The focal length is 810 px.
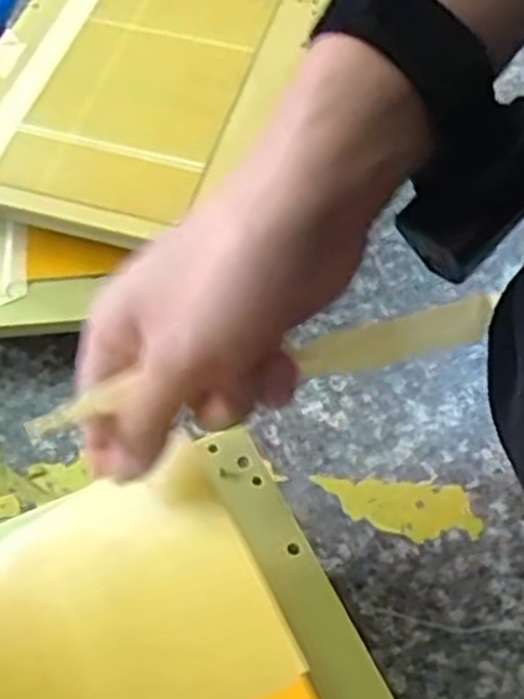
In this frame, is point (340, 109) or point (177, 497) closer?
point (340, 109)

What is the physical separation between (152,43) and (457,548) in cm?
36.7

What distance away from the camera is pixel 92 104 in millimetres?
495

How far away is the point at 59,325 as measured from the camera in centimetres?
47.4

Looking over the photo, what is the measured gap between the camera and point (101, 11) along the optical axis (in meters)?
0.55

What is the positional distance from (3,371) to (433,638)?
0.966ft

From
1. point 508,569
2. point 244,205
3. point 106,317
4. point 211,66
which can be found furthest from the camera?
point 211,66

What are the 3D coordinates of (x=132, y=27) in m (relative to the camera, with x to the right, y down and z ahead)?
(-0.087, -0.214, 0.538)

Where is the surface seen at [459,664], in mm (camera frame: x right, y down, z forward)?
(99, 159, 417)

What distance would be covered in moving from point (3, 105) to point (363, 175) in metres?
0.32

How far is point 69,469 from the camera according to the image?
46.2 cm

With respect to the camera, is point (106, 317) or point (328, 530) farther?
point (328, 530)

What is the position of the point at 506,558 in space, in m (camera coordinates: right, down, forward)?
(0.130, 0.113, 0.449)

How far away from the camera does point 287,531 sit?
1.176 ft

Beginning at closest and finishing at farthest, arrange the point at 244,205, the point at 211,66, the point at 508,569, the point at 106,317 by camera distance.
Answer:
the point at 244,205, the point at 106,317, the point at 508,569, the point at 211,66

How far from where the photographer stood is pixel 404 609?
1.413 ft

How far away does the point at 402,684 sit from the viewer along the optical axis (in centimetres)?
41.1

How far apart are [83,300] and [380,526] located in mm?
215

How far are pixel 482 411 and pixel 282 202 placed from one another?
0.29 meters

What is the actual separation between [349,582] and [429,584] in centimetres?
4.2

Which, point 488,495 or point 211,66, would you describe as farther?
point 211,66

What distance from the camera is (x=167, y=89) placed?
0.51 metres

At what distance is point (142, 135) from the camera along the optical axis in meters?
0.48
